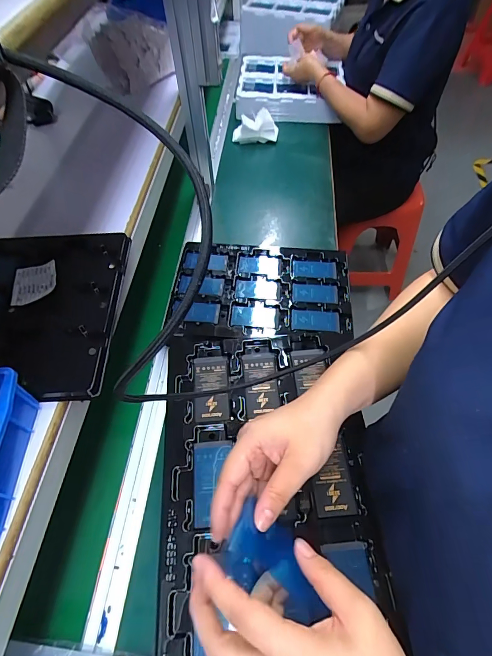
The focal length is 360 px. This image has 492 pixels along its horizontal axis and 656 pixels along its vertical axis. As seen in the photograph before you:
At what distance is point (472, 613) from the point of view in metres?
0.188

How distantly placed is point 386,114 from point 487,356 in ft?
2.993

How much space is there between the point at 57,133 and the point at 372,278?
3.725 ft

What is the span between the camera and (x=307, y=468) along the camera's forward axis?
0.904ft

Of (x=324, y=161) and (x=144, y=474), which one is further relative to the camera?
(x=324, y=161)

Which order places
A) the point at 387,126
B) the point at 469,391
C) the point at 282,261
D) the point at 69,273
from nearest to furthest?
the point at 469,391, the point at 69,273, the point at 282,261, the point at 387,126

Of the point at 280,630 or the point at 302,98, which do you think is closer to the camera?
the point at 280,630

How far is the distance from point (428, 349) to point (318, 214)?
2.175 feet

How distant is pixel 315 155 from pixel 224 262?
485 millimetres

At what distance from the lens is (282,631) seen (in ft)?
0.679

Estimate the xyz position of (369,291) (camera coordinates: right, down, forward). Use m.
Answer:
(0.503, -0.151, 1.477)

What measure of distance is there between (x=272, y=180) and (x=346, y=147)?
0.689 ft

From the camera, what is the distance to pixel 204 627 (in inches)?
8.89

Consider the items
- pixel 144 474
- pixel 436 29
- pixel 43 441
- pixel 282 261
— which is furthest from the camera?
pixel 436 29

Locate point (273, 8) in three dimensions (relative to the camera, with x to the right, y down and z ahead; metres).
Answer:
(0.096, -1.098, 1.243)

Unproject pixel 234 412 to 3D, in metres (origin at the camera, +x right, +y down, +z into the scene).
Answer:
(-0.013, 0.097, 0.414)

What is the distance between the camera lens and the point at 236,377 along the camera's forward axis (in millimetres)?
444

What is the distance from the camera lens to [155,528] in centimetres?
50.6

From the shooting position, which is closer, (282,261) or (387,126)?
(282,261)

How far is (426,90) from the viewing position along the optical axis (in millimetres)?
886

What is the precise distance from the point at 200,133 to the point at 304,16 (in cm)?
69.7

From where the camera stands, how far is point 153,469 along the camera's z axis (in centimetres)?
53.6

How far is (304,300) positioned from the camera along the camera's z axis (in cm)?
65.8
